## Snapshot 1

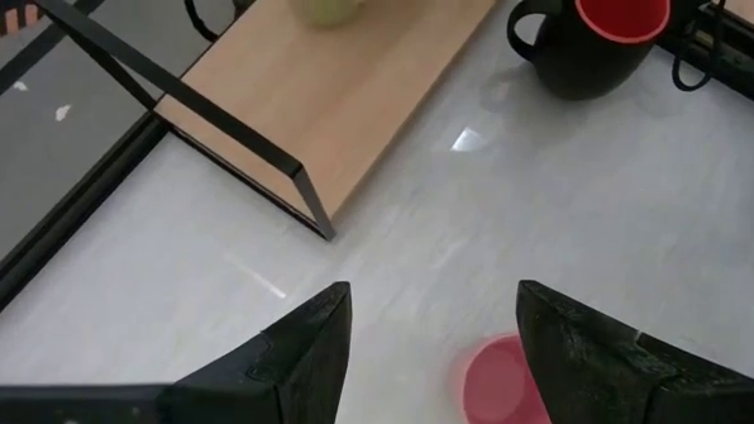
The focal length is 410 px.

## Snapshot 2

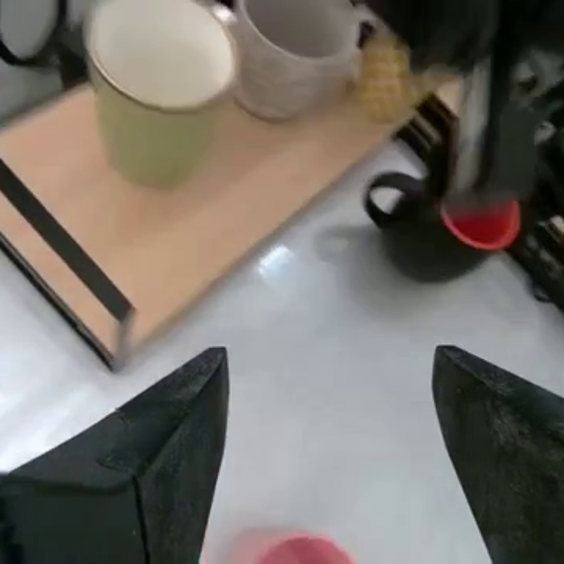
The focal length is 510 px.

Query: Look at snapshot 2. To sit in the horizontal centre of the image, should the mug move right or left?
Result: right
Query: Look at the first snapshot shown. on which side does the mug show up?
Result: right
